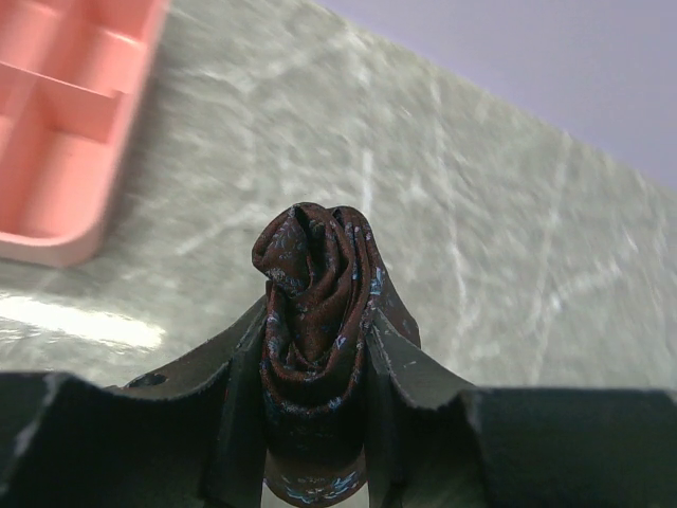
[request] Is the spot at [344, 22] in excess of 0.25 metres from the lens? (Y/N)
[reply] Y
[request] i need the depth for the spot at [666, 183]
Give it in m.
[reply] About 0.682 metres.
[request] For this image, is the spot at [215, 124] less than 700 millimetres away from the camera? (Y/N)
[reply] Y
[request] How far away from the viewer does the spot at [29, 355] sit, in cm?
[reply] I'd estimate 27.9 centimetres.
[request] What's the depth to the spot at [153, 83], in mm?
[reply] About 372 millimetres.
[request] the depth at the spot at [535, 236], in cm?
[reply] It's roughly 51.6 centimetres from the lens.
